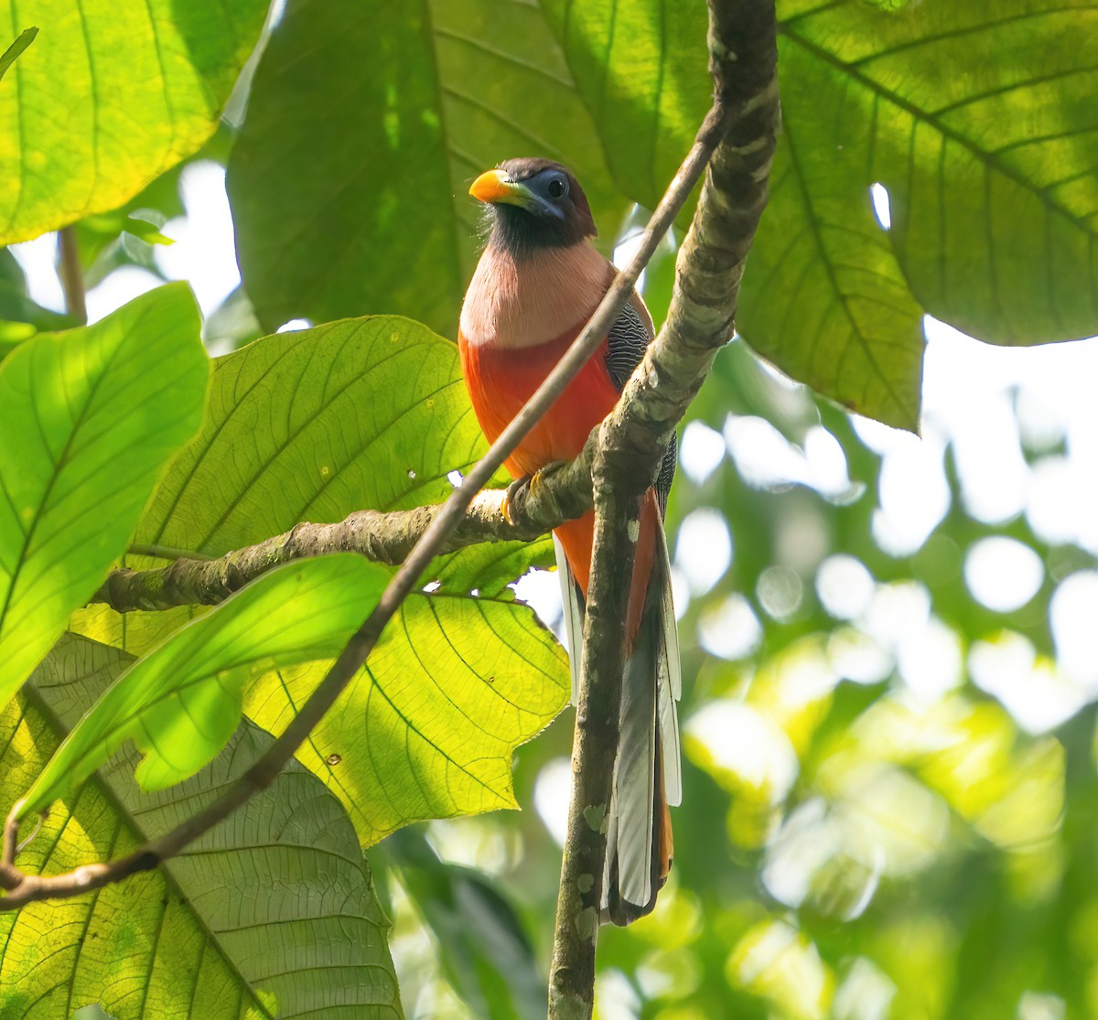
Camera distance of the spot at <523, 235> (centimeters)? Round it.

88 cm

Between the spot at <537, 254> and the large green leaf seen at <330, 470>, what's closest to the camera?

The large green leaf seen at <330, 470>

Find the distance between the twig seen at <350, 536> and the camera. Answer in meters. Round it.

0.68 m

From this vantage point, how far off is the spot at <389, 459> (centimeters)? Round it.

74 cm

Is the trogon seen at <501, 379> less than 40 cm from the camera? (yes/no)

No

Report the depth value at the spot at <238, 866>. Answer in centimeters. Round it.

67 cm

